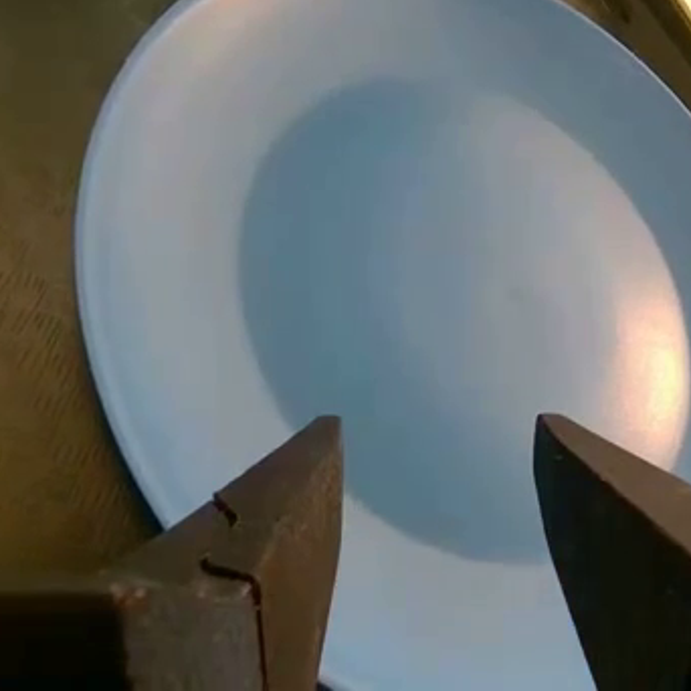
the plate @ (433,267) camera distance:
0.199 metres.
